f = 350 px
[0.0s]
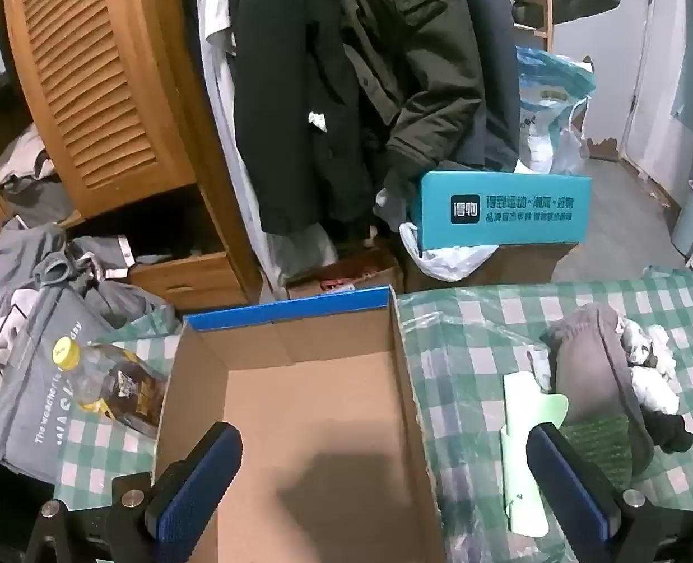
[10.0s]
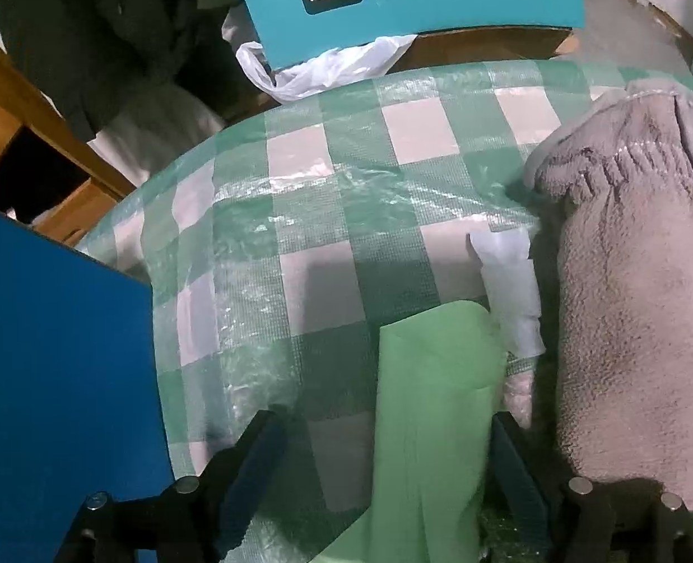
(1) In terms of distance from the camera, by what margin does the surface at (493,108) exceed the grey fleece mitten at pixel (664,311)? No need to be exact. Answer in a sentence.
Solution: From the camera, the surface at (493,108) is more distant than the grey fleece mitten at pixel (664,311) by 8 cm.
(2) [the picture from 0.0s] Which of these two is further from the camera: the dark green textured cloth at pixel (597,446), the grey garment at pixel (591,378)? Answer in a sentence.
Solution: Comparing the dark green textured cloth at pixel (597,446) with the grey garment at pixel (591,378), the object at greater depth is the grey garment.
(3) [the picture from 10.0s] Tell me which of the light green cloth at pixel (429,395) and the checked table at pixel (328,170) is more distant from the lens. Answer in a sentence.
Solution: Between the light green cloth at pixel (429,395) and the checked table at pixel (328,170), the object deeper in the scene is the checked table.
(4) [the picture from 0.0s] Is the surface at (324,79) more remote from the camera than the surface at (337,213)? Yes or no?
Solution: no
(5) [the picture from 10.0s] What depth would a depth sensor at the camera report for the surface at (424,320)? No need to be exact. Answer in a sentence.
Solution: The picture puts the surface at (424,320) at a depth of 12 cm.
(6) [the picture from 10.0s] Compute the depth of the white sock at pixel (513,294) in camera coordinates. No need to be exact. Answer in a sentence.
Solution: The camera sees the white sock at pixel (513,294) at a depth of 12 cm.
